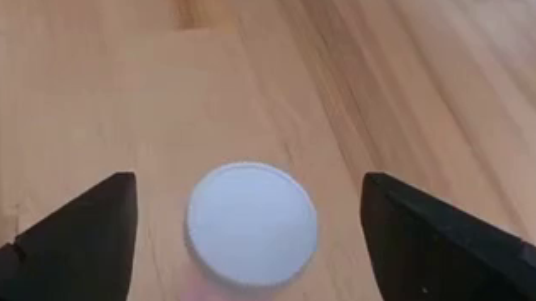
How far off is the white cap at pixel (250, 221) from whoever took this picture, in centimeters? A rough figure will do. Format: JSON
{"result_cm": 11}
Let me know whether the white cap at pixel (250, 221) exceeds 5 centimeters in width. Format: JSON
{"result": false}
